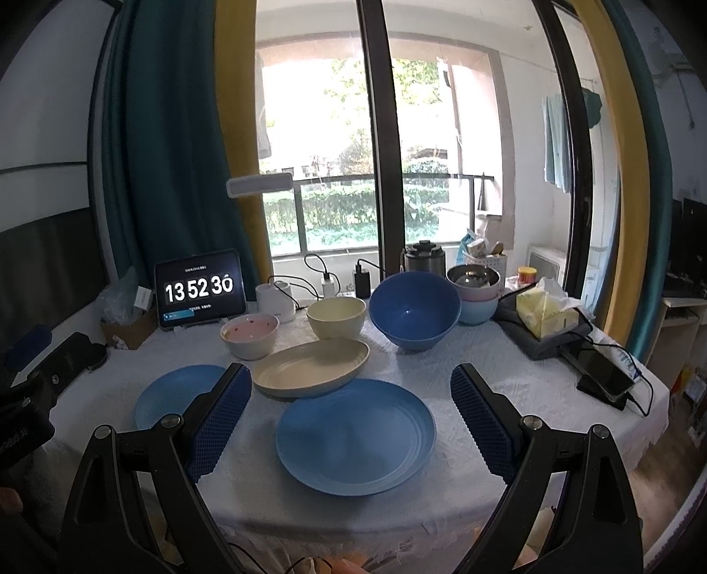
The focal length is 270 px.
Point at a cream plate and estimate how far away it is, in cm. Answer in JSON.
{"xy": [317, 367], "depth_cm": 45.1}
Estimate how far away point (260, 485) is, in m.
0.24
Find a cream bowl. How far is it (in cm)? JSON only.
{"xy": [330, 311], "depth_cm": 57.9}
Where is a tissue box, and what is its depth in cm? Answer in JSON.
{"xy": [131, 335], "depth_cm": 47.9}
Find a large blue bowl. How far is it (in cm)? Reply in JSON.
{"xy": [413, 307], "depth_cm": 52.7}
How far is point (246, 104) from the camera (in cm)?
51.3
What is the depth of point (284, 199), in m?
2.08
